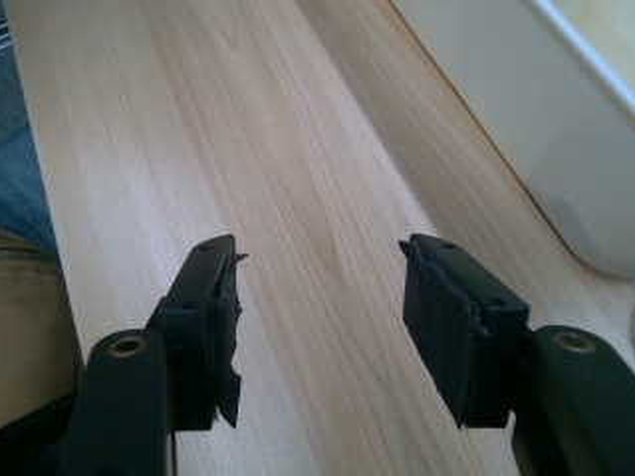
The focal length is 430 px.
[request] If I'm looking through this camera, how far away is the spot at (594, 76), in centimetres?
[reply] 12.9 centimetres.
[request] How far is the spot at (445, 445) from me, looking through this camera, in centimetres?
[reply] Estimated at 17.0 centimetres.
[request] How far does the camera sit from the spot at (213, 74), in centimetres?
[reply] The depth is 23.6 centimetres.
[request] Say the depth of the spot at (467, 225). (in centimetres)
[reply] Depth: 19.8 centimetres.
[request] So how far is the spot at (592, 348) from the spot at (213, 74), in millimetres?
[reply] Close to 223 millimetres.
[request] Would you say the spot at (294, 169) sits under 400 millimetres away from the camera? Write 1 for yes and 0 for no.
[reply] 1
